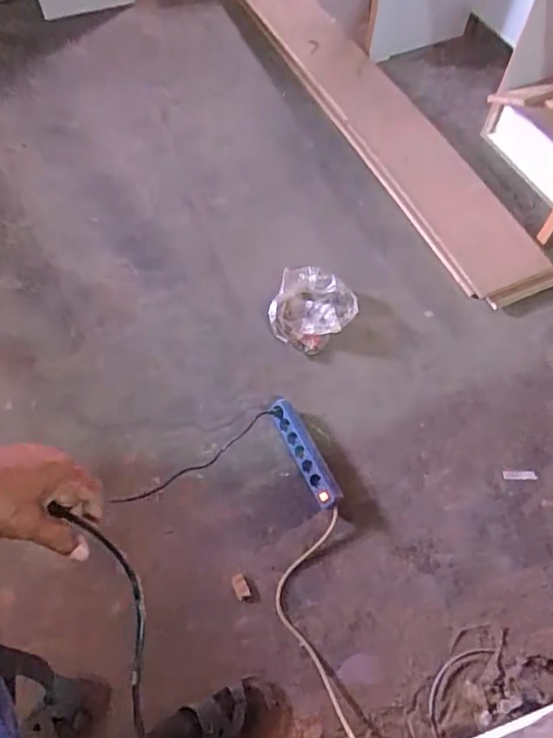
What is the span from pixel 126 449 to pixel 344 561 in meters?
0.65

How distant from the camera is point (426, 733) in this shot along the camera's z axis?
1.14m

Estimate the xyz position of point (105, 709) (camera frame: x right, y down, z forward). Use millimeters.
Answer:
(-346, 688, 1115)

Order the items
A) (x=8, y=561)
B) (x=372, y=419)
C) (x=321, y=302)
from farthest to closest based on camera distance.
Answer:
(x=321, y=302)
(x=372, y=419)
(x=8, y=561)

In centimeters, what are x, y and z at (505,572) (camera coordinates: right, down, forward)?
(54.4, 48.4, 130.9)

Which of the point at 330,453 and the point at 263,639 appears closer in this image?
the point at 263,639

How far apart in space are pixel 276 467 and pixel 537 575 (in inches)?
26.46

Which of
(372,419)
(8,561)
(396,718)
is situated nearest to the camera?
(396,718)

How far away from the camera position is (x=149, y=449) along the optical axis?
4.881 feet

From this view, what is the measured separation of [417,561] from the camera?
1.32m

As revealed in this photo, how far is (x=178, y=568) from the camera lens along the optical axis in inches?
51.80

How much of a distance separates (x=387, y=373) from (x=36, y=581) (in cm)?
104.7

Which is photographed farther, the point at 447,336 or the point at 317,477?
the point at 447,336

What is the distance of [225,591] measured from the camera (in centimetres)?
128.8

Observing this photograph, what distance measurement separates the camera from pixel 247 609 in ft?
4.14

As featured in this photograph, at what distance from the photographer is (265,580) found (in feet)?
4.25

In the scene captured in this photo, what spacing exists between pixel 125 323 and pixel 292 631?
3.178ft

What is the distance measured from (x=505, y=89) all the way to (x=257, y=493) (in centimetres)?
166.2

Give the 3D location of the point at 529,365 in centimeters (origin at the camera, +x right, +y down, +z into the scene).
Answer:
(74.2, -0.9, 162.0)

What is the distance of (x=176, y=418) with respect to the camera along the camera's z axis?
1491mm

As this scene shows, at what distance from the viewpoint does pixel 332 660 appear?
1.19 m

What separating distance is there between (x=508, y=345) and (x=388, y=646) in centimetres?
92.3

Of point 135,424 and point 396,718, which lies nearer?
point 396,718
